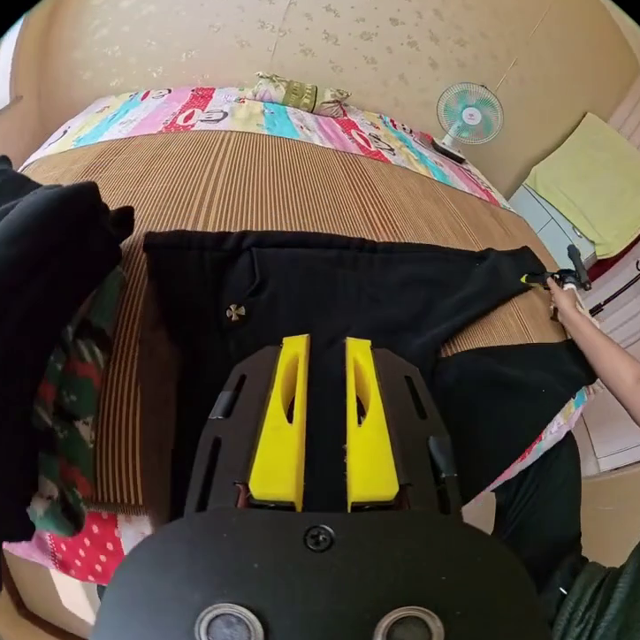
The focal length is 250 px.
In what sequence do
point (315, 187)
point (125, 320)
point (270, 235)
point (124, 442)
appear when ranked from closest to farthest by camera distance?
point (124, 442) < point (125, 320) < point (270, 235) < point (315, 187)

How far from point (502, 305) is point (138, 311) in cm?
80.5

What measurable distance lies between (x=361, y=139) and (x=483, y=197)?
703 millimetres

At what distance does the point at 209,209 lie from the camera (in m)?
0.46

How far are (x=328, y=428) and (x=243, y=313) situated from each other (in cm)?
18.9

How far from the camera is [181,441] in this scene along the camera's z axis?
0.23 m

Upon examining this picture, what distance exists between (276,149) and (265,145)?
0.04 metres

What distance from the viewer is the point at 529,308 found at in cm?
62.2

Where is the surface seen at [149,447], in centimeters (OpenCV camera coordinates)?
(-19.3, 13.7, 21.8)

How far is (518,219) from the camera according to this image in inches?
43.15

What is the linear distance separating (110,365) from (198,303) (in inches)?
5.80

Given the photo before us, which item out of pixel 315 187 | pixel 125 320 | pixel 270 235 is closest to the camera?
pixel 125 320

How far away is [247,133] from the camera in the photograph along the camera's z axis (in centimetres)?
72.3

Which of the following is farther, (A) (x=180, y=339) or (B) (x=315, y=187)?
(B) (x=315, y=187)

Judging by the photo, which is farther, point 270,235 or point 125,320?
point 270,235

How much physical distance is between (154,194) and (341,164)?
581 mm

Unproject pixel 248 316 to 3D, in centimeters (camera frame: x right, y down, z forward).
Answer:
(-9.8, -0.6, 33.6)

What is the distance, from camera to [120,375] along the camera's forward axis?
0.835 feet

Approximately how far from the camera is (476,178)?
127.8cm

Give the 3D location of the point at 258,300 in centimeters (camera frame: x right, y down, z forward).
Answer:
(-8.8, -2.8, 35.0)

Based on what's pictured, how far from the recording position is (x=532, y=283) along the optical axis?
673 mm

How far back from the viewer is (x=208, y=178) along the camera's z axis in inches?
20.67
